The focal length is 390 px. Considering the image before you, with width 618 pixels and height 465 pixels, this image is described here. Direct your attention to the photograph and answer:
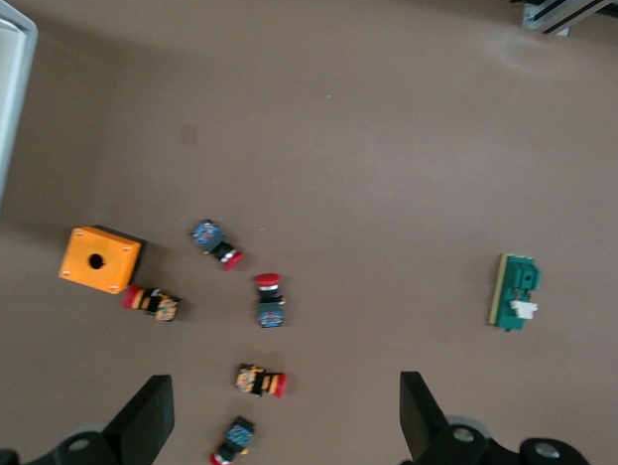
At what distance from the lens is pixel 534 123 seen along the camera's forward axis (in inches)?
23.95

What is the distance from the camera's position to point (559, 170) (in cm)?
62.0

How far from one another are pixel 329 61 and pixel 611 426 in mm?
799

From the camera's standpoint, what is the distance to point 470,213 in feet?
2.021

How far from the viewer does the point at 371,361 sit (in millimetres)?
629

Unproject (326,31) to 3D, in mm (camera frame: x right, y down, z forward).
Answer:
(27, -297, 569)

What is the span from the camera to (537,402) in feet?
2.173

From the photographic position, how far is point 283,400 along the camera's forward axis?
62.4 cm

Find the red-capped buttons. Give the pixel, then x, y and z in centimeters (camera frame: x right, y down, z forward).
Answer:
(260, 381), at (-7.5, 23.0, 59.2)

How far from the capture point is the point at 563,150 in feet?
2.024

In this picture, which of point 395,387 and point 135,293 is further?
point 395,387

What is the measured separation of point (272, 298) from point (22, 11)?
1.741 ft

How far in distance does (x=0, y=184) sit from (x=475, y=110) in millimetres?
712

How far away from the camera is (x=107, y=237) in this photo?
522 mm

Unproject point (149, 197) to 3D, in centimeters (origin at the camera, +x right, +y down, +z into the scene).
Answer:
(-23.8, -5.2, 57.3)

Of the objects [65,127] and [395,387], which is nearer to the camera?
[65,127]

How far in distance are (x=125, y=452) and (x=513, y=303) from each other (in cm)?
60.6
